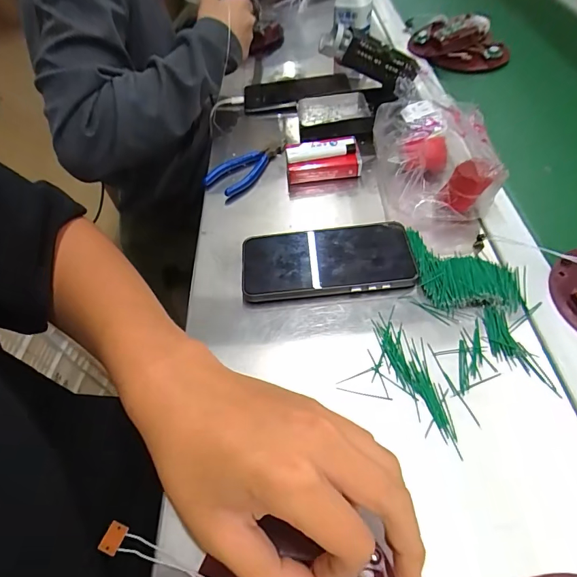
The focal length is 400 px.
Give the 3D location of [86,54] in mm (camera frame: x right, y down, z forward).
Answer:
(-235, -272, 460)

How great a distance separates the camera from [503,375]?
1.000 ft

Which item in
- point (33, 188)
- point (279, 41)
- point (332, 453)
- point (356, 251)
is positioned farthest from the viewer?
point (279, 41)

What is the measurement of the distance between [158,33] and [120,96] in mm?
227

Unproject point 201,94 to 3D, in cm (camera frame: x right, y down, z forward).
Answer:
(-11.3, -25.1, 51.2)

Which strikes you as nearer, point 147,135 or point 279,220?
point 279,220

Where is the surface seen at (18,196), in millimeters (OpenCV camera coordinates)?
(-196, -67, 288)

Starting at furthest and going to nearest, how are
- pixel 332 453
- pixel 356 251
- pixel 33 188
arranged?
pixel 356 251, pixel 33 188, pixel 332 453

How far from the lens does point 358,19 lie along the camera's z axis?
21.17 inches

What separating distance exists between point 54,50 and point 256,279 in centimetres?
38.0

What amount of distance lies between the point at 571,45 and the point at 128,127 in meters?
0.842

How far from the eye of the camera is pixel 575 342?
1.045 ft

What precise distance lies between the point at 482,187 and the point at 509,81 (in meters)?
0.647

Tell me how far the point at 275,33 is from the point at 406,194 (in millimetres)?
464

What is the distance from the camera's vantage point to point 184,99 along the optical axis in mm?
511

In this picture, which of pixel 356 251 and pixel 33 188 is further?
pixel 356 251

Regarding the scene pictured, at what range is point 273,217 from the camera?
444 millimetres

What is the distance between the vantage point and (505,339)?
32.0cm

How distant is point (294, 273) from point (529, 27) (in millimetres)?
723

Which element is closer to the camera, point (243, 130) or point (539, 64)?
point (243, 130)

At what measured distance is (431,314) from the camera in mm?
345

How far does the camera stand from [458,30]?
0.594 meters

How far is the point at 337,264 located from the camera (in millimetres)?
373
